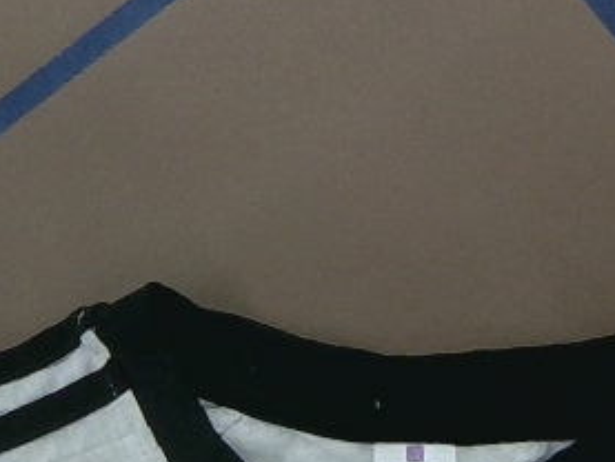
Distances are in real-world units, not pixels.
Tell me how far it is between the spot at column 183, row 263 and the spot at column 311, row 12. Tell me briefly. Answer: They're about 3.7 in apart.
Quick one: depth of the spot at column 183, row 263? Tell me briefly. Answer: I'd say 13.3 in.
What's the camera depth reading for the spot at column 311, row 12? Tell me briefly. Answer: Its depth is about 13.4 in.
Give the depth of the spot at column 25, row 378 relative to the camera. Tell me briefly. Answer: Approximately 13.5 in.
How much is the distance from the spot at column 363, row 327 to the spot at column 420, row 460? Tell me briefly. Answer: 1.8 in or so.
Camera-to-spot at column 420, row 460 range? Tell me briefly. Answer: Estimated at 12.6 in.
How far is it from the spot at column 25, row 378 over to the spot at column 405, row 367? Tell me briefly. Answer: My estimate is 4.8 in.
